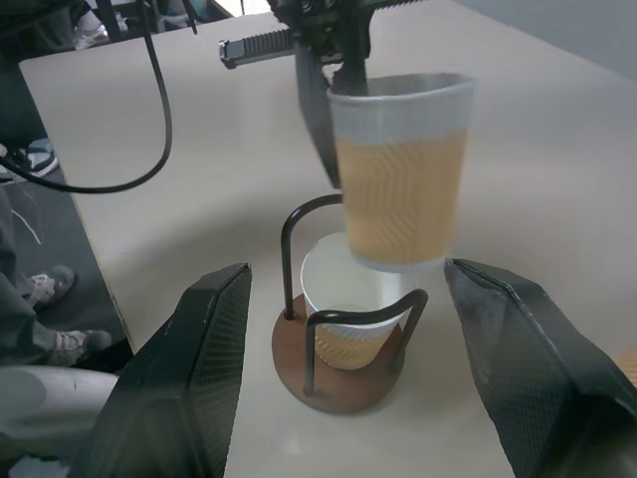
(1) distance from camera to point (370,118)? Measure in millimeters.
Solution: 165 mm
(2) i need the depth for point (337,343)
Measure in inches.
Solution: 10 in
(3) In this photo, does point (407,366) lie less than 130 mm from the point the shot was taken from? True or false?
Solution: false
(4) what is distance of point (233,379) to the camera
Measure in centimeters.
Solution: 8 cm
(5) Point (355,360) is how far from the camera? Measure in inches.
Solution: 11 in
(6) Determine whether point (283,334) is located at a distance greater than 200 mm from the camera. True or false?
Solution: true
